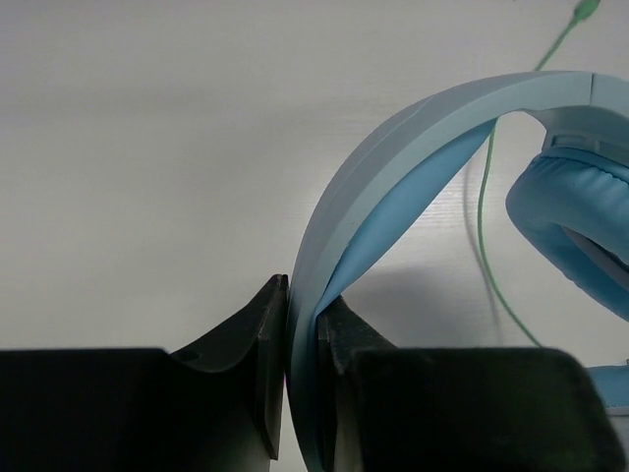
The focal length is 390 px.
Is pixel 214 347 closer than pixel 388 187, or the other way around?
pixel 214 347

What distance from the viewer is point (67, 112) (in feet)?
1.052

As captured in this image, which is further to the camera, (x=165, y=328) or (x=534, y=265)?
(x=534, y=265)

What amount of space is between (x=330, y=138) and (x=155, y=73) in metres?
0.162

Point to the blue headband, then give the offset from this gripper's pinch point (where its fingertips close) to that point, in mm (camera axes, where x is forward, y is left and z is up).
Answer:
(393, 167), offset (-46, -26, 36)

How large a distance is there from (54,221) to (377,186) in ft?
0.993

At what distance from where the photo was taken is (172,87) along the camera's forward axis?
0.330m

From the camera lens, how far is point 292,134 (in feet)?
1.080

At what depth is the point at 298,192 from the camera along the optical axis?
0.321 m

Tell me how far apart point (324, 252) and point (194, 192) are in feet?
0.782

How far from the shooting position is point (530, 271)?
0.321m

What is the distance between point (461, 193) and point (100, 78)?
0.326 meters

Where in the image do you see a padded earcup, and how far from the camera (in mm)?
(575, 226), 144 mm

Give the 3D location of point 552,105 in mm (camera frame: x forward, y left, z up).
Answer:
(108, -67, 38)

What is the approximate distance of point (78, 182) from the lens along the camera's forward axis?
311 mm

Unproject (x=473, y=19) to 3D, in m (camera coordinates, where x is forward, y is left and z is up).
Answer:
(0.359, -0.147, 0.210)

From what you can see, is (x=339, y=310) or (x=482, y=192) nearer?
(x=339, y=310)

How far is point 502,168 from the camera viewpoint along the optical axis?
0.335m

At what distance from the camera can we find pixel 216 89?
0.332 metres
